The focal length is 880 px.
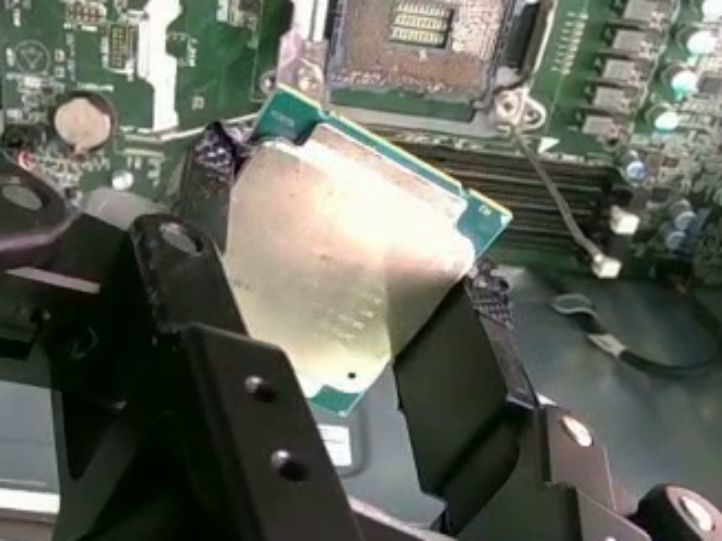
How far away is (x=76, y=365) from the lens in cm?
10.8

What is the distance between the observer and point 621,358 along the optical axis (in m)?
0.327

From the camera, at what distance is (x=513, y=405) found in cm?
12.5

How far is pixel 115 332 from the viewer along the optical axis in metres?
0.106

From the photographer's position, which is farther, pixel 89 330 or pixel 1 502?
pixel 1 502

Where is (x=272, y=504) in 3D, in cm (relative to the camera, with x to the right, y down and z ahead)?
(-0.8, 2.0, 7.4)

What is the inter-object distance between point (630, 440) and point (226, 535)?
0.243 metres

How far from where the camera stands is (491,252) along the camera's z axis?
1.161 feet

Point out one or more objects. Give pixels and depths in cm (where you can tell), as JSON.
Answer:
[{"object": "cpu cover", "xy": [171, 18]}, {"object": "thin locking lever", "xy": [566, 213], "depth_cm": 33.8}]

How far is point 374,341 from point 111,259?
0.181 feet

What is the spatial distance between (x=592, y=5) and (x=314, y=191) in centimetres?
20.1

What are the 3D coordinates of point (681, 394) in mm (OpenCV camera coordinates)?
(111, 43, 315)

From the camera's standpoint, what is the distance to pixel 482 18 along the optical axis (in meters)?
0.300

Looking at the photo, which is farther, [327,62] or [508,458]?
[327,62]

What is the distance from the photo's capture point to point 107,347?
0.352 feet

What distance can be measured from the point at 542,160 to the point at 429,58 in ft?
0.195

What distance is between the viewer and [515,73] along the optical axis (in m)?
0.312

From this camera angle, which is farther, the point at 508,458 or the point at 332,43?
the point at 332,43
